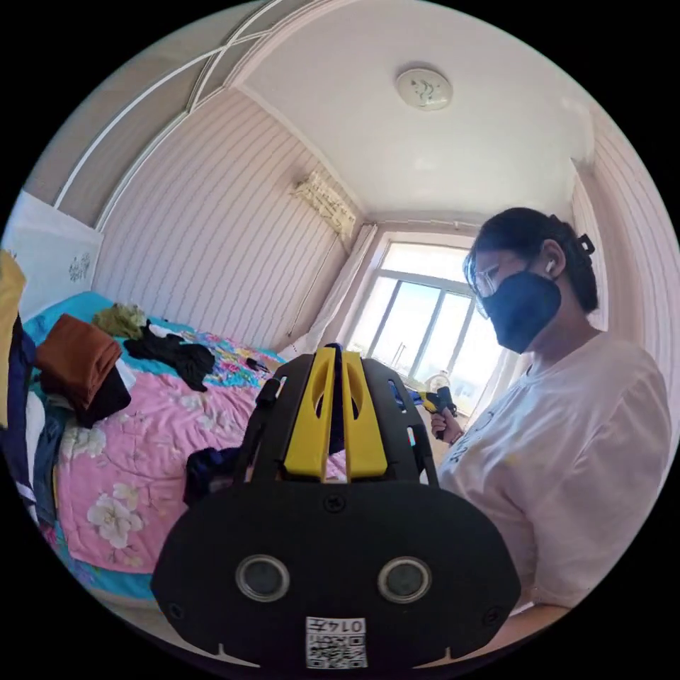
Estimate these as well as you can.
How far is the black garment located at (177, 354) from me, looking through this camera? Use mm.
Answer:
~915 millimeters
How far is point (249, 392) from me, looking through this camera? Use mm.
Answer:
~1051 millimeters
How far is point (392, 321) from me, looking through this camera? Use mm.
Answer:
~2386 millimeters
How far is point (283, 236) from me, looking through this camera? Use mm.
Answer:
~1956 millimeters
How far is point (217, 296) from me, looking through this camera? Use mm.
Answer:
~1713 millimeters
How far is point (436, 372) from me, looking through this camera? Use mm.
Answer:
~1931 millimeters
